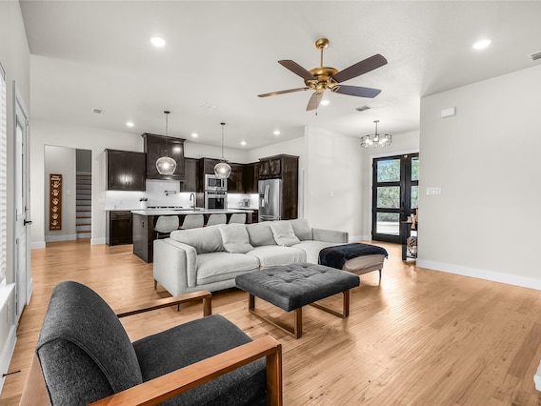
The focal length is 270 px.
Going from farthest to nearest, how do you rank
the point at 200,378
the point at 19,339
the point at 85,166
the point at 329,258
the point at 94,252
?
the point at 85,166 → the point at 94,252 → the point at 329,258 → the point at 19,339 → the point at 200,378

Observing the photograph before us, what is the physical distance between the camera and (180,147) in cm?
728

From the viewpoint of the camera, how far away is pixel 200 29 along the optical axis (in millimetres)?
2735

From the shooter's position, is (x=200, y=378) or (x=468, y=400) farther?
(x=468, y=400)

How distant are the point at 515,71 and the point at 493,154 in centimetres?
112

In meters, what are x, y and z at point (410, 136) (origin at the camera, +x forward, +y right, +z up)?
(6.87, 3.50, 1.66)

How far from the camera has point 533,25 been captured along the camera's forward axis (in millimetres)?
2826

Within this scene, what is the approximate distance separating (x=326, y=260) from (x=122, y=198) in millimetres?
5668

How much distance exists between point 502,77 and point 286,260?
157 inches

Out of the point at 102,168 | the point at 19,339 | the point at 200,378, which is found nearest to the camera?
the point at 200,378

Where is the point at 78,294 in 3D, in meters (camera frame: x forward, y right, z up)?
(1.05, -0.78, -0.37)

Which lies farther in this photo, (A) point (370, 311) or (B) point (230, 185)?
(B) point (230, 185)

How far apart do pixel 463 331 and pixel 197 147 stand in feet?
24.7

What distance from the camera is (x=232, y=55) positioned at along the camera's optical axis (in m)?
3.26

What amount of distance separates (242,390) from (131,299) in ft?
7.95

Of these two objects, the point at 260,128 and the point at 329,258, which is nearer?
the point at 329,258

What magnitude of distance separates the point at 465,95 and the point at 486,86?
0.26 metres

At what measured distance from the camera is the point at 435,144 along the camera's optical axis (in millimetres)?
4601

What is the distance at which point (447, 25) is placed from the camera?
2.78m

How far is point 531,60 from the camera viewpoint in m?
3.52

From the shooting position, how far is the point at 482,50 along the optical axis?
3.26 meters

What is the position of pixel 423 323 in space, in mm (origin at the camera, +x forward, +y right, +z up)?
(2560, 1416, -1122)

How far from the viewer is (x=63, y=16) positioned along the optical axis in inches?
98.5
